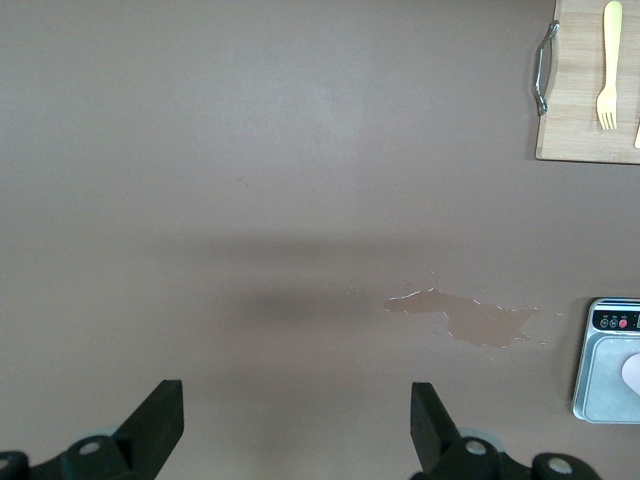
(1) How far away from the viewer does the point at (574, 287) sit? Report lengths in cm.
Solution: The point at (574, 287) sits about 58.7 cm away.
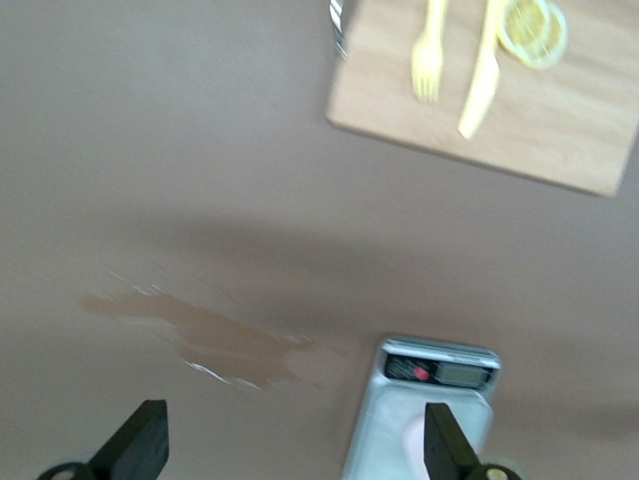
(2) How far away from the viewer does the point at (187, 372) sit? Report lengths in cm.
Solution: The point at (187, 372) sits about 46.2 cm away.
